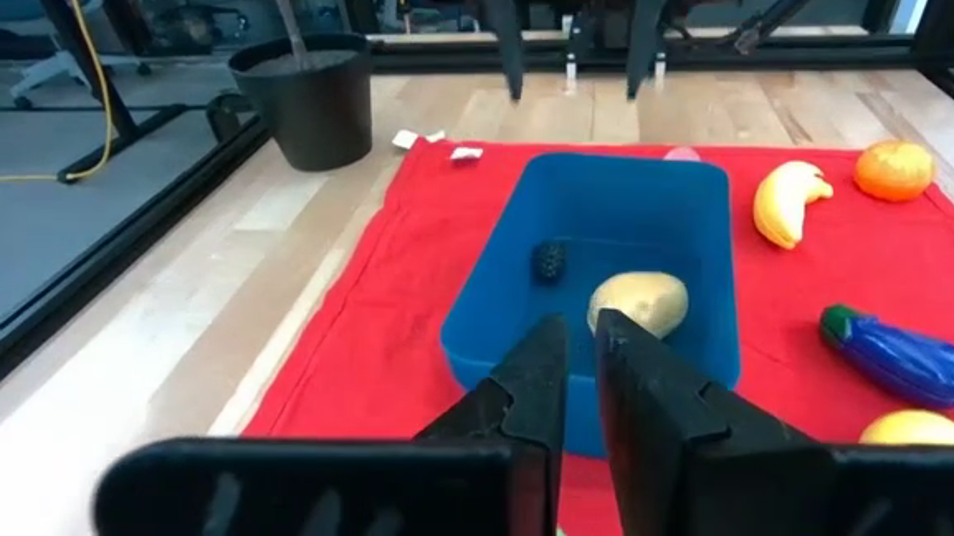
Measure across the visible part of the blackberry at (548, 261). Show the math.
Actual size ≈ 2.8 cm
Endpoints: (548, 240), (548, 283)
Size in pixels = 283 − 240 = 43 px
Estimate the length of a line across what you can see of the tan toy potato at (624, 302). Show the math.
Actual size ≈ 5.2 cm
Endpoints: (590, 300), (687, 307)
Size in pixels = √((687 − 590)² + (307 − 300)²) = 97 px
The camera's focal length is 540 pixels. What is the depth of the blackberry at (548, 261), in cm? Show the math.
Distance = focal length × actual size / size in pixels = 540 × 2.8 / 43 = 35.2 cm
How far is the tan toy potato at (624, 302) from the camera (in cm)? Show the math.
Distance = focal length × actual size / size in pixels = 540 × 5.2 / 97 = 28.9 cm
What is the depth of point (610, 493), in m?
0.23
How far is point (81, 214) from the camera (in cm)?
196.6
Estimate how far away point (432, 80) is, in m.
0.67
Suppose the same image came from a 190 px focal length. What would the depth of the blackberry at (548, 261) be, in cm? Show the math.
Distance = focal length × actual size / size in pixels = 190 × 2.8 / 43 = 12.4 cm
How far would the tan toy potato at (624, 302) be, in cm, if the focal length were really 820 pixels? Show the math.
Distance = focal length × actual size / size in pixels = 820 × 5.2 / 97 = 44.0 cm
